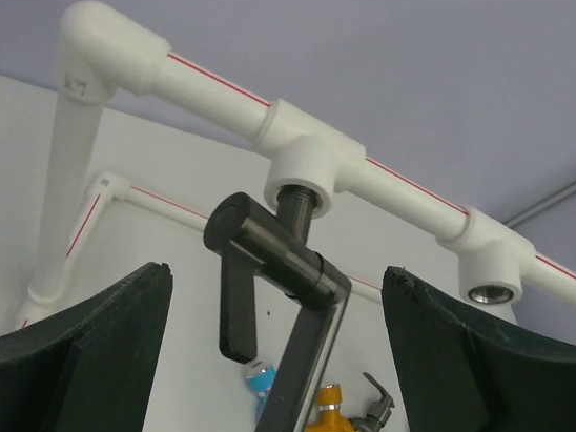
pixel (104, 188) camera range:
58.6 centimetres
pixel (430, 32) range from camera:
60.1 centimetres
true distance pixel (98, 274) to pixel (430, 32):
57.2 centimetres
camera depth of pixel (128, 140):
66.5 centimetres
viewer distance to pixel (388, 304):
13.8 centimetres
